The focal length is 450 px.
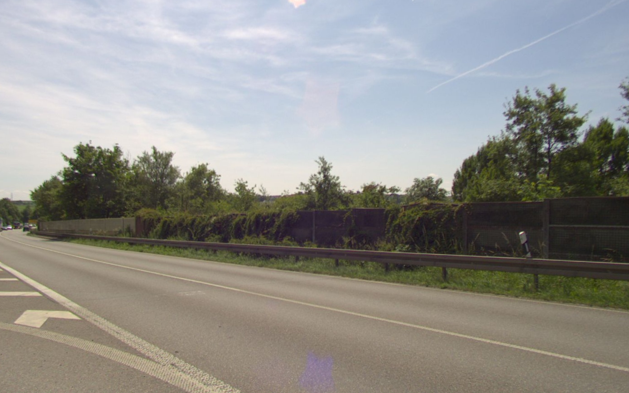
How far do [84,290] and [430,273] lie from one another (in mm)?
8573

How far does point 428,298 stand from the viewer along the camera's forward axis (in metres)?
9.48

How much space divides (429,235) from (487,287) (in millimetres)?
3035

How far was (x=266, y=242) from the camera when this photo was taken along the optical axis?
58.3ft

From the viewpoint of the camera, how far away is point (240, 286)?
10997 mm

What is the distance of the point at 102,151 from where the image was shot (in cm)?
5023

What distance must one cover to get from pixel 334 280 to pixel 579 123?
51.7ft

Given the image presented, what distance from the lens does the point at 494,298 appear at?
9457 millimetres

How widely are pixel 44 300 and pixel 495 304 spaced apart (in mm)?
8766

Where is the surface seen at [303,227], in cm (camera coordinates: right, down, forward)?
(-46, 118, 1752)

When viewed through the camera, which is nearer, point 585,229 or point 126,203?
point 585,229

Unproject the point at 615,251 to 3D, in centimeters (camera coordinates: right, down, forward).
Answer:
(628, 116, 1022)

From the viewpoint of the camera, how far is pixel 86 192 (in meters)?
48.9

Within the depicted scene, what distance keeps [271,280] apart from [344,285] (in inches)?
84.4

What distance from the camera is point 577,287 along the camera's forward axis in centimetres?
946

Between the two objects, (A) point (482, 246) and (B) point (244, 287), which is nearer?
(B) point (244, 287)

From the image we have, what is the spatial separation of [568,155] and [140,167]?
39.9 meters

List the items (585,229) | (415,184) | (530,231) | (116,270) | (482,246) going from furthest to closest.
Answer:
(415,184) → (116,270) → (482,246) → (530,231) → (585,229)

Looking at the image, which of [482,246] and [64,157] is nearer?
[482,246]

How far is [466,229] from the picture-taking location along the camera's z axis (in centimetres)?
1265

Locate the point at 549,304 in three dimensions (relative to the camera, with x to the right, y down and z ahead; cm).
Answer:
(433, 197, 884)

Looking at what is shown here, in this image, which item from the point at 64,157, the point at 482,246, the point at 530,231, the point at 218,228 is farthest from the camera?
the point at 64,157

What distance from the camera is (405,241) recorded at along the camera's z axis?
13.5 metres
